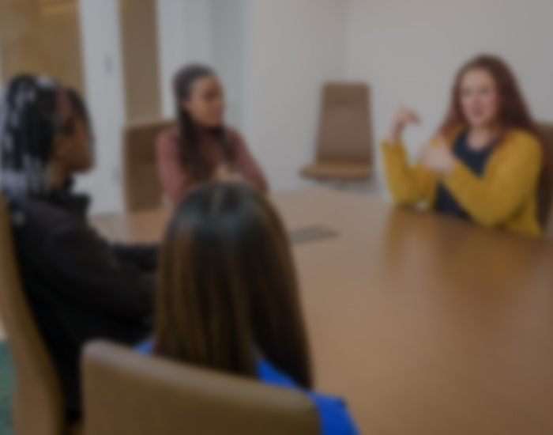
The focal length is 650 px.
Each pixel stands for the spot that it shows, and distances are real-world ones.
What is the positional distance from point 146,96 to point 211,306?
12.7ft

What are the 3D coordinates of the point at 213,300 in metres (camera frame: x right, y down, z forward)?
(-0.08, 0.10, 0.80)

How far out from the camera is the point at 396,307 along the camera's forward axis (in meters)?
1.49

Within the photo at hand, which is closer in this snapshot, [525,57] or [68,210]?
[68,210]

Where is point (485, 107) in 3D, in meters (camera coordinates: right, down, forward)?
(0.71, -0.37, 2.21)

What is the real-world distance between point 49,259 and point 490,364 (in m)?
0.87

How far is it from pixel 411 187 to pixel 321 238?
53cm

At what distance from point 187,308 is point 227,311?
5 cm

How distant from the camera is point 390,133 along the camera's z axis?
7.63 ft

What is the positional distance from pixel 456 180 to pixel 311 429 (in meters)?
1.54

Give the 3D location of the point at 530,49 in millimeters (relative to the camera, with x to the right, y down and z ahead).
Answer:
(1433, -947, 3652)

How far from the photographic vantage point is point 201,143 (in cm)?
267

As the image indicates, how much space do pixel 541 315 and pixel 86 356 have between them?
1091 mm

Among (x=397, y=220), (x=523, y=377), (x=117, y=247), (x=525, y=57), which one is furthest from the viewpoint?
(x=525, y=57)

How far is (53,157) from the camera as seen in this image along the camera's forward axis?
54.8 inches

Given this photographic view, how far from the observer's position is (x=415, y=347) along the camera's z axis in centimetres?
131

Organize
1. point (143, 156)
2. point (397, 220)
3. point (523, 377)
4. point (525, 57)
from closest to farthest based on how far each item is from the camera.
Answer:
point (523, 377) < point (397, 220) < point (143, 156) < point (525, 57)

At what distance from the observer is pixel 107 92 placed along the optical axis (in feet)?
14.1

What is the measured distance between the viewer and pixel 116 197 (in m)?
4.44

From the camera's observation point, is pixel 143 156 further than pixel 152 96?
No

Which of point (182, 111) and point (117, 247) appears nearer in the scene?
point (117, 247)

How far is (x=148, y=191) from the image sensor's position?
2645 millimetres

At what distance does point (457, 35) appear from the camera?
4.02 metres
